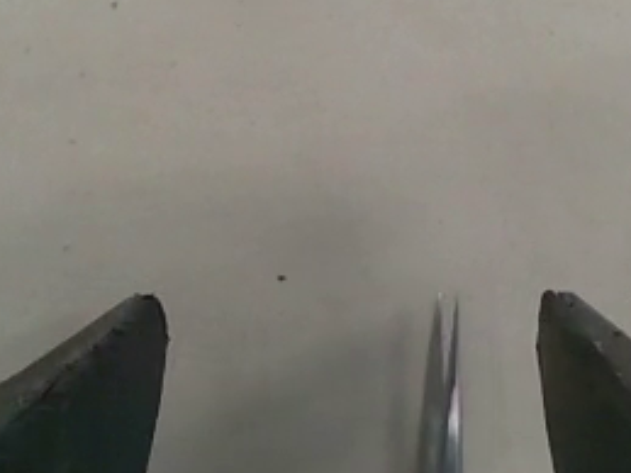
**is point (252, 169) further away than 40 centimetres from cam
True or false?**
False

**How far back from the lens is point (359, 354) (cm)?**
18.8 centimetres

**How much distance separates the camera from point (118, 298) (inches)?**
7.0 inches

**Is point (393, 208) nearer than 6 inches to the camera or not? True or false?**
False

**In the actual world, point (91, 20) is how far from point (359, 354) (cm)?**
8.2 centimetres

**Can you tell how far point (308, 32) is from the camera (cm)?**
19.1 centimetres

